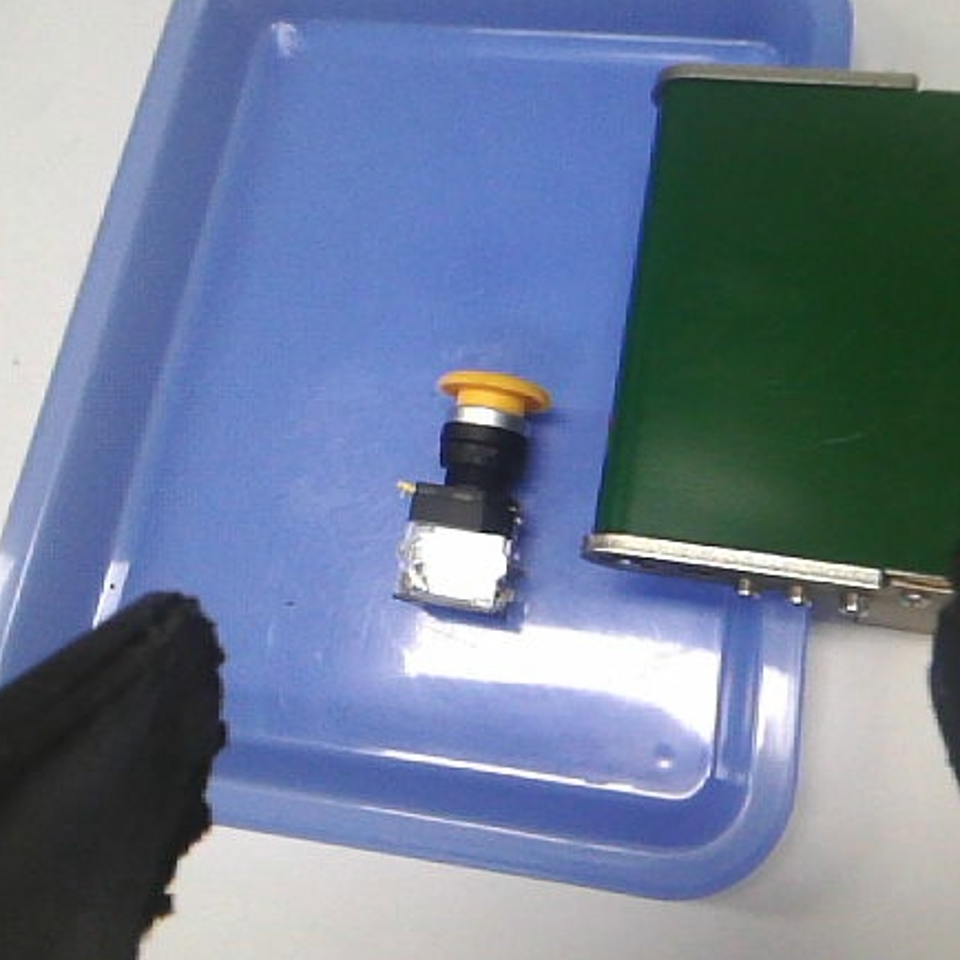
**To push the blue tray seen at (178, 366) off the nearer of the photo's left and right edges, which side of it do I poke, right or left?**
right

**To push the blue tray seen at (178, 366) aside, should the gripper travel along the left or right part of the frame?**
left

